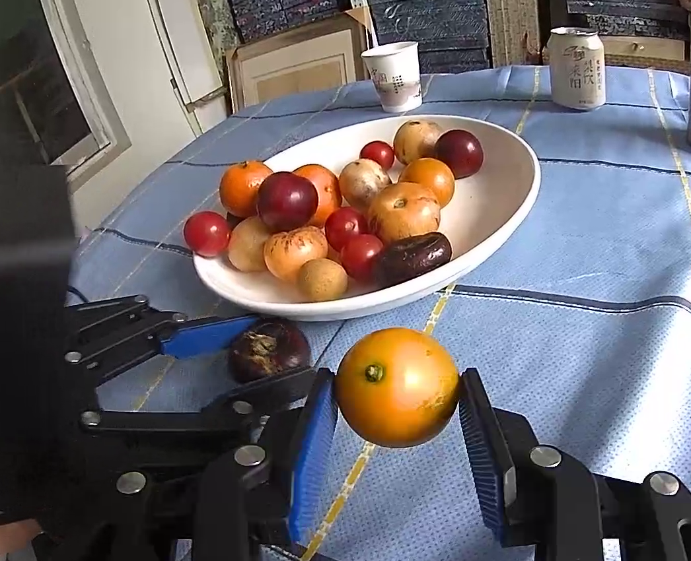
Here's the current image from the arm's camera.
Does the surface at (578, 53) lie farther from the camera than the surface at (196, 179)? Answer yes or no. no
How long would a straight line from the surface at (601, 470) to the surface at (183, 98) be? Somewhere around 1.698 meters.
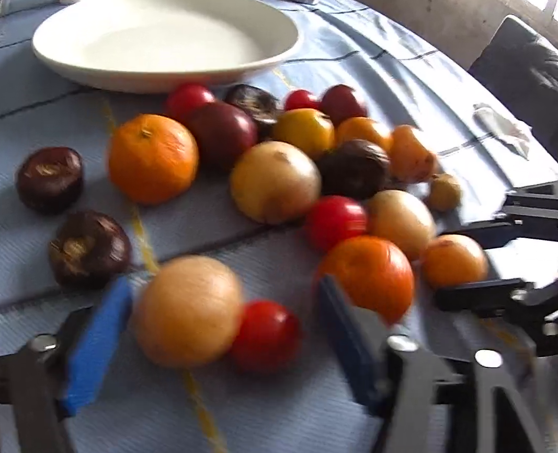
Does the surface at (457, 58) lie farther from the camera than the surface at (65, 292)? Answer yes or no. yes
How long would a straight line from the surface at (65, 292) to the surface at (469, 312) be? Somewhere around 0.220 meters.
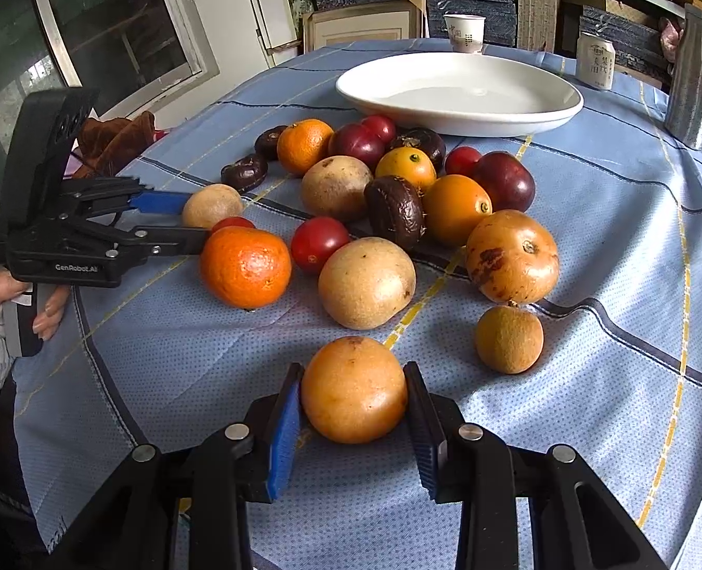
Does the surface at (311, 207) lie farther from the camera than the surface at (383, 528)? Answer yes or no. yes
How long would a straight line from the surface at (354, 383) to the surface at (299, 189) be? Somewhere around 0.175 meters.
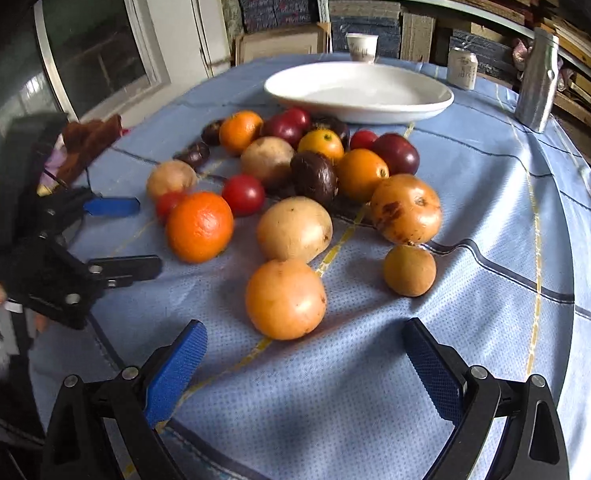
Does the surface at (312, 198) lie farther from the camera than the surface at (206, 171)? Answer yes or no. no
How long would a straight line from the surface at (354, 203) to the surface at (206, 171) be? Somewhere around 0.152 meters.
